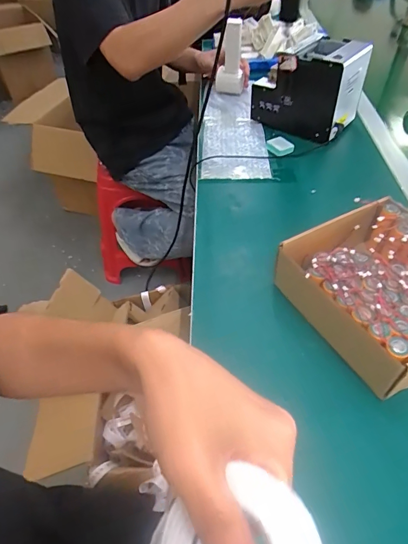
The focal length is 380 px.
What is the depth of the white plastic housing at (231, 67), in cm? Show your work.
Edge pixels: (229, 18), (229, 94)
Real size: about 16.9 cm
Size in the image = 94 - 18 = 76 px
Distance = focal length * real size / size in the image = 380 * 16.9 / 76 = 84.5 cm
